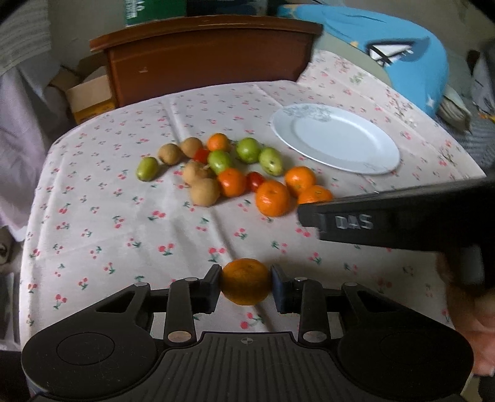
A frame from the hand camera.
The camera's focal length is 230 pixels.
### To move the white plate @ column 341, row 140 toward the middle of the image, do I slide it left or right?
left

### Were the photo reflected across its vertical midline, where would the white plate @ column 341, row 140 end up, left or right?
left

### Rebuilding this photo as paper cutout layers, should the fruit @ column 231, row 179 be placed in front of the orange @ column 244, row 278?
no

